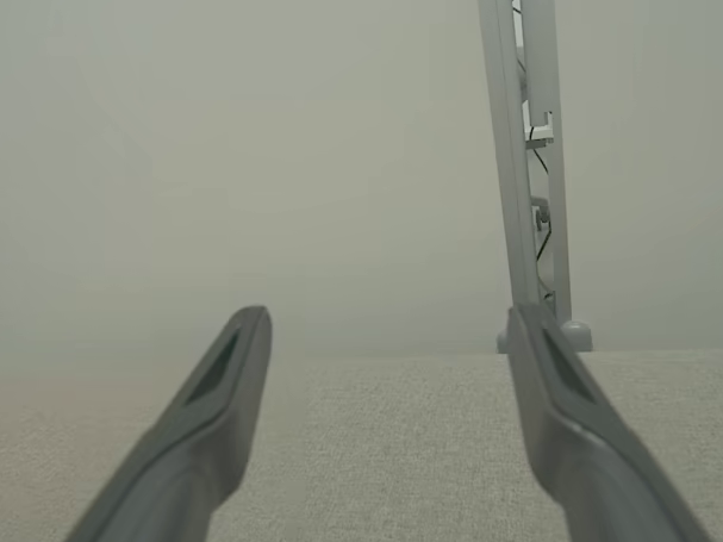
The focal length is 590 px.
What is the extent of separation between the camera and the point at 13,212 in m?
0.837

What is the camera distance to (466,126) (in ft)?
2.137

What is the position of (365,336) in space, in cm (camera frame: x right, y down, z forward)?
(0.4, 8.7, 78.2)

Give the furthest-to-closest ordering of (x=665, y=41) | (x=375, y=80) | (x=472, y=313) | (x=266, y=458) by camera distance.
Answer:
(x=472, y=313) → (x=375, y=80) → (x=665, y=41) → (x=266, y=458)

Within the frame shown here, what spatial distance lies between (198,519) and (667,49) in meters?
0.649

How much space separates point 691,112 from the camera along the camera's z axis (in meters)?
0.589

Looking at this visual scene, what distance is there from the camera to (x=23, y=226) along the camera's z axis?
2.768 feet

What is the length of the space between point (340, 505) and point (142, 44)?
608 millimetres

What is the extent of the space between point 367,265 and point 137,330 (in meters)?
0.370

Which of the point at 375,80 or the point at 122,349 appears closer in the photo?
the point at 375,80

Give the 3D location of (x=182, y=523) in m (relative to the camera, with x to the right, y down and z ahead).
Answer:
(-0.021, 0.030, 0.069)

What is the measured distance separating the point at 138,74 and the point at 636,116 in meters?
0.574

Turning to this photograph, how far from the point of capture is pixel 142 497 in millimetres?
67

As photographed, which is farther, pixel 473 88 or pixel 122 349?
pixel 122 349

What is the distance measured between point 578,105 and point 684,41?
11.4 centimetres

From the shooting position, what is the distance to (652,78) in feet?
1.927

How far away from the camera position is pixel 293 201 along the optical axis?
2.403 feet

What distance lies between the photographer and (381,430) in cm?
36.7

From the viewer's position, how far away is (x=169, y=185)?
2.504 ft

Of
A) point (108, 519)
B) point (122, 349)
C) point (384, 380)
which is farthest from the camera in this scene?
point (122, 349)

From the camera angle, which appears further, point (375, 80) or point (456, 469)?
point (375, 80)

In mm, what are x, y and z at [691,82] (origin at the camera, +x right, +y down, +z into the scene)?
(333, -191, 578)

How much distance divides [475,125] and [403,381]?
0.339 metres
